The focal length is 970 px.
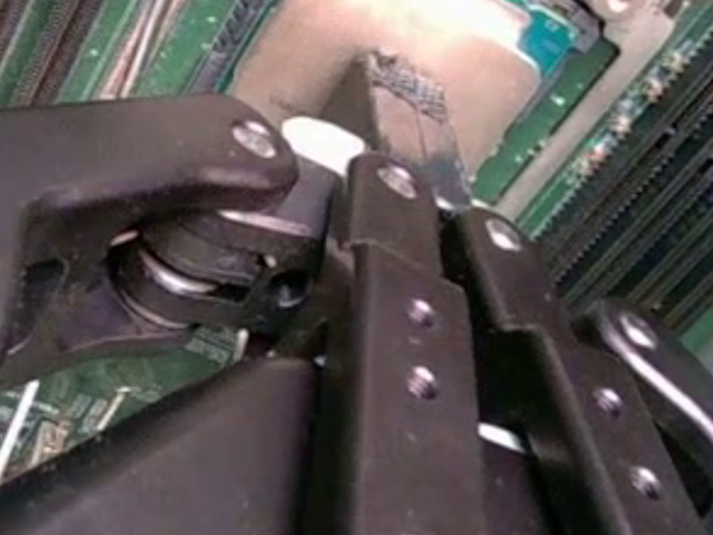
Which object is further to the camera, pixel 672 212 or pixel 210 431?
pixel 672 212

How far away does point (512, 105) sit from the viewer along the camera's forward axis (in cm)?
15.3

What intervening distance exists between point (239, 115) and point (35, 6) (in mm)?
50

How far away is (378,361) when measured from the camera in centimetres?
8.2

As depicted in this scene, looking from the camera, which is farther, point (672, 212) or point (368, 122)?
point (672, 212)

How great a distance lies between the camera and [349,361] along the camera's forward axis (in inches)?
3.23

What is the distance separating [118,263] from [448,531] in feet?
0.184

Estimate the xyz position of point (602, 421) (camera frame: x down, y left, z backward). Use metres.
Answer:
(0.015, -0.023, -0.094)

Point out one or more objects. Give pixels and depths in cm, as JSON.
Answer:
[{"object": "cpu", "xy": [349, 15], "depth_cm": 14.2}]

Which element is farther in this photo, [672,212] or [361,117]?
[672,212]

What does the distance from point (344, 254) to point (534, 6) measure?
2.59 inches

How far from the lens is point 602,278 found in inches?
7.20

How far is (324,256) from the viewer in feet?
0.362

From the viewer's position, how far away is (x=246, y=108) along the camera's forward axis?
118mm

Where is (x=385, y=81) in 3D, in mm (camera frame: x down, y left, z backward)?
(-28, -4, -143)

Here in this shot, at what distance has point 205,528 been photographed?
0.218 feet

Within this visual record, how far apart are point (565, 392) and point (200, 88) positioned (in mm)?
84

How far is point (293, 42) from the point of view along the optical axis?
144 millimetres
